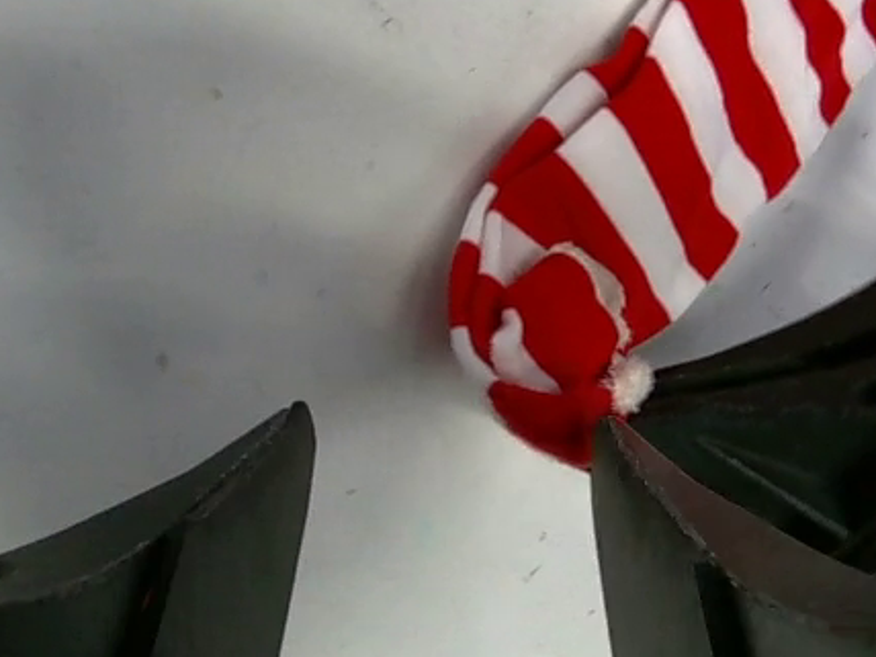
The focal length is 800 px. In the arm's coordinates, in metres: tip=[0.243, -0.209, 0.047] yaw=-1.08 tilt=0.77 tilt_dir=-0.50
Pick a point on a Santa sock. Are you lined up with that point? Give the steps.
Santa sock: at (615, 205)
Going straight down, the gripper lands at: (342, 348)
Gap right in the picture ≈ 0.063 m
Gap up in the picture ≈ 0.025 m
Picture right, in the arm's axes = (cos(yaw), sin(yaw)) = (cos(-1.08), sin(-1.08)) = (0.471, -0.882)
Picture up, in the arm's axes = (-sin(yaw), cos(yaw)) = (0.882, 0.471)
Move = gap right × picture right + gap up × picture up = 0.063 × (0.471, -0.882) + 0.025 × (0.882, 0.471) = (0.052, -0.044) m
Goal = tip + move = (0.243, -0.209) + (0.052, -0.044) = (0.295, -0.253) m
Distance to move = √(0.052² + (-0.044)²) = 0.068 m
Lined up (within 0.02 m)? 0.068 ≥ 0.02, so no
